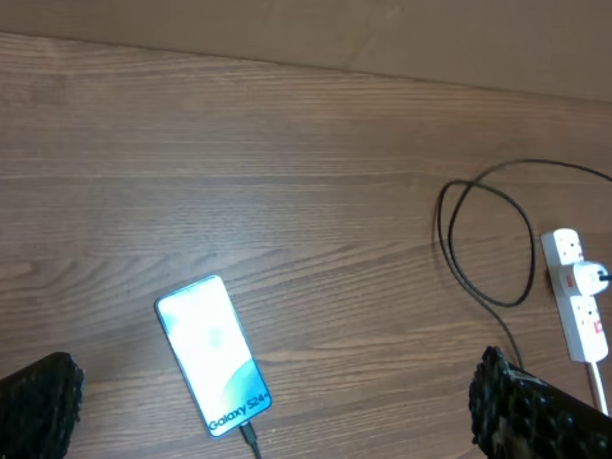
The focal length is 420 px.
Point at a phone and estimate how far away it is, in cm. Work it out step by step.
Pixel: (195, 310)
Edge pixels: (185, 286), (243, 423)
Apparent span = √((243 - 185)² + (423 - 286)²) = 149 px
True span ≈ 15.8 cm
Depth = focal length × true span / apparent span = 420 × 15.8 / 149 = 44.5 cm
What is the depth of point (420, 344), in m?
0.55
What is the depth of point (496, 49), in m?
0.60
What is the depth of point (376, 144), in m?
0.60
